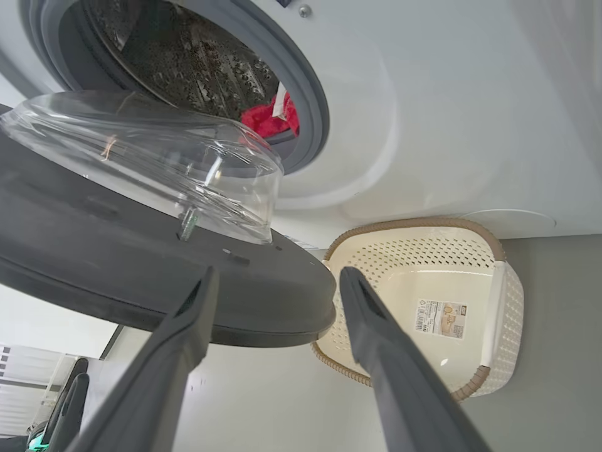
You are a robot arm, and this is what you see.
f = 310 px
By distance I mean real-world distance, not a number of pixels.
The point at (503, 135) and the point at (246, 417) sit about 821mm from each other.
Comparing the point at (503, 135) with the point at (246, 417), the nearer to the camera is the point at (503, 135).
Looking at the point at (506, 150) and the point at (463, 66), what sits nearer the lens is the point at (463, 66).
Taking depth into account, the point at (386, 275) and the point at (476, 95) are 447mm apart.
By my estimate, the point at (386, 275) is 631mm from the camera.
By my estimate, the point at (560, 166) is 281mm from the camera.
